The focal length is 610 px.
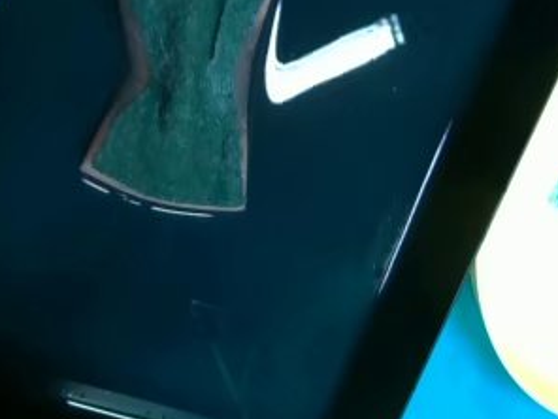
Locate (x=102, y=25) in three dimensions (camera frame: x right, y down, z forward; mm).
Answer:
(-59, -61, 208)

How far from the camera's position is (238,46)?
0.661 ft

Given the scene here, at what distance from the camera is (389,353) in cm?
24.2

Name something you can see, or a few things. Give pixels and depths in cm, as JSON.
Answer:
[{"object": "black tray", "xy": [29, 301], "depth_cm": 21.8}, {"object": "dark green sponge", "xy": [181, 61], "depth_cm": 19.4}]

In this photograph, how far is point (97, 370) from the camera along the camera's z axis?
0.23m

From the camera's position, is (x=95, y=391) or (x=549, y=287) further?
(x=549, y=287)

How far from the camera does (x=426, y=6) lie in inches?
9.24

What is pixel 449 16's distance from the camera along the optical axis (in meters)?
0.24

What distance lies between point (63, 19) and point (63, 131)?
3.6 cm

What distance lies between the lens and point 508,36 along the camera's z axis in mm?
241

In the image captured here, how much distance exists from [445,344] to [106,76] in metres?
0.18

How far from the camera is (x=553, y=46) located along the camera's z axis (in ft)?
0.72

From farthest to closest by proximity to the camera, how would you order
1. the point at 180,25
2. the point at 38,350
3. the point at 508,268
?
1. the point at 508,268
2. the point at 38,350
3. the point at 180,25

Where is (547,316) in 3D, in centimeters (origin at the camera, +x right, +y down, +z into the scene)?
(11.9, 4.8, 27.3)

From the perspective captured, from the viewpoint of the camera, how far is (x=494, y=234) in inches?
10.12

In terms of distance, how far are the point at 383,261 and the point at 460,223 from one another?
3.5 centimetres

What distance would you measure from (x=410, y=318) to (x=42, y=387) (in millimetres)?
144
